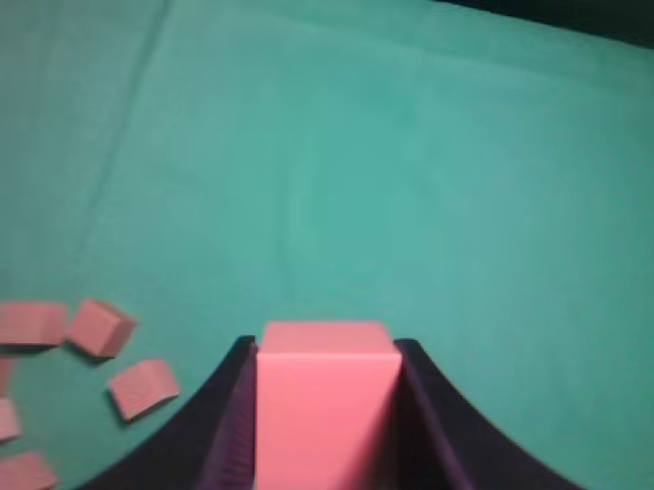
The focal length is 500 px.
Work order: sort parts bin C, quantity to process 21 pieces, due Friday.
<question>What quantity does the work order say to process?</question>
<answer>21 pieces</answer>
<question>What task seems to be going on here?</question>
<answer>Picking up or moving blocks</answer>
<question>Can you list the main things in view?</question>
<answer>Pinkish-red blocks, a teal surface, dark gripper fingers</answer>
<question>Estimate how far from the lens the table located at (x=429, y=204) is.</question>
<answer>37.9 centimetres</answer>
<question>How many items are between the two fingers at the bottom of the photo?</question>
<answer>There is one item between the fingers.</answer>
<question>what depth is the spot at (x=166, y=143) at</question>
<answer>41.3 centimetres</answer>
